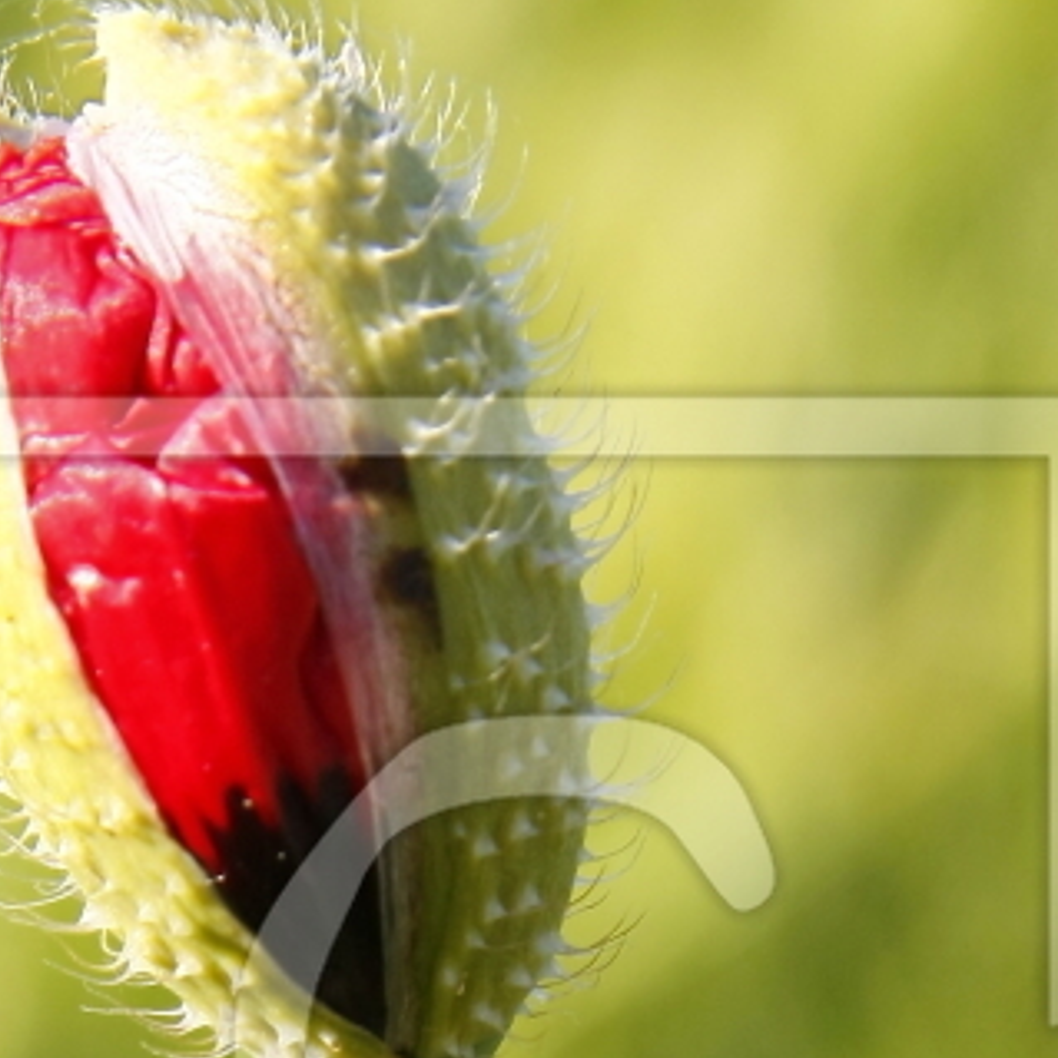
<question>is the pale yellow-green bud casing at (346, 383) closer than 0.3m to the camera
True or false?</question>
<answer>True.</answer>
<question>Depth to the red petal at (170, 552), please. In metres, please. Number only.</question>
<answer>0.122</answer>
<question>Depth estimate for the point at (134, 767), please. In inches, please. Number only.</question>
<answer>4.9</answer>
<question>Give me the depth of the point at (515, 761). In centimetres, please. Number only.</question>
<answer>12.6</answer>
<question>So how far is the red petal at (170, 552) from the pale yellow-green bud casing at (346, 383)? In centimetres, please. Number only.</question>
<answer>0.5</answer>
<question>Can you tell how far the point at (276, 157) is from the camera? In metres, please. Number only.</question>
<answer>0.121</answer>
